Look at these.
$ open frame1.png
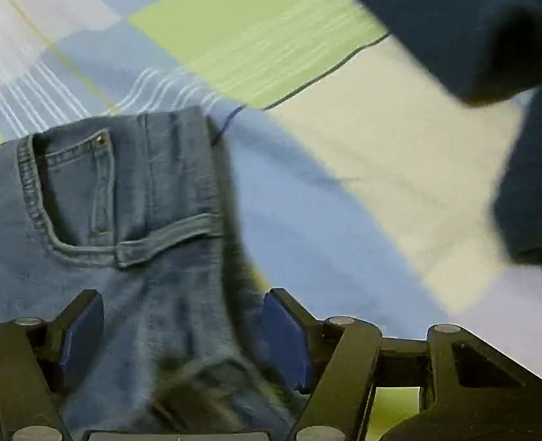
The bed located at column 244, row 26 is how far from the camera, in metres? 0.321
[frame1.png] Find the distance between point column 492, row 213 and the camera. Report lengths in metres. 0.227
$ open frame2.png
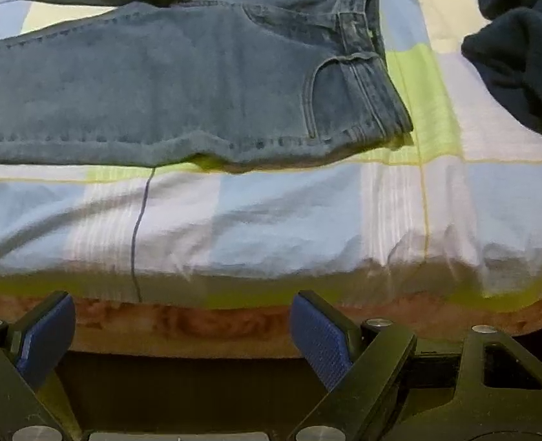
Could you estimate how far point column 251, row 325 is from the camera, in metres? 0.531
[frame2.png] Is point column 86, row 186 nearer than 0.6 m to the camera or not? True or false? true
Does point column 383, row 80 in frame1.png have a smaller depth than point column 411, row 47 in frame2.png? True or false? true
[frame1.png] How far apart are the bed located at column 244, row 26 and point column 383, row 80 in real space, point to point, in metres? 0.106
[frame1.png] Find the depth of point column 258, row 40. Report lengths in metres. 0.312
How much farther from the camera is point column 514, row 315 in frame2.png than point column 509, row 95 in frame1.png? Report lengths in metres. 0.263
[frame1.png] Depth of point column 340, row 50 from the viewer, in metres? 0.302
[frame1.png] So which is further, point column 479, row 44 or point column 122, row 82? point column 122, row 82
